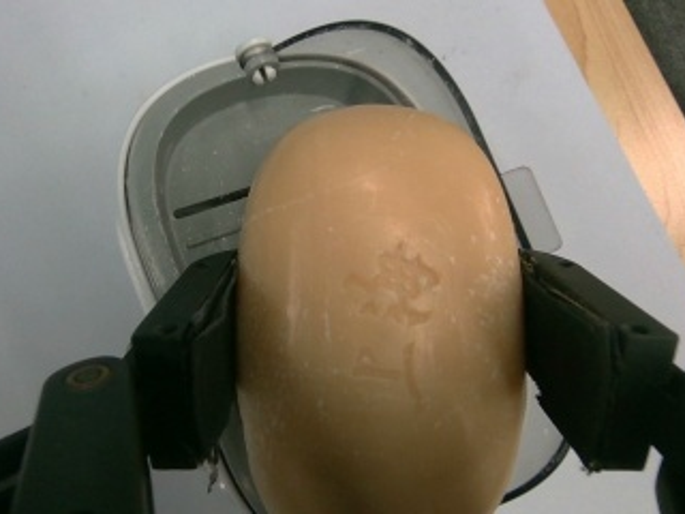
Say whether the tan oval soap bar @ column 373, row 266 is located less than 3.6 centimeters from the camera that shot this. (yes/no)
No.
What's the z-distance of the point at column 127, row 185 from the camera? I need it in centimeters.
About 9.6 centimeters from the camera.
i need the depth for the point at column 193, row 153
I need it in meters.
Somewhere near 0.112 meters.
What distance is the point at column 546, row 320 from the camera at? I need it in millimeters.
It's about 84 millimeters away.
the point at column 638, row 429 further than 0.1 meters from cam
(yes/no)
No.
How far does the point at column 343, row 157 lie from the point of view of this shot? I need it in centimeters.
Roughly 8.3 centimeters.
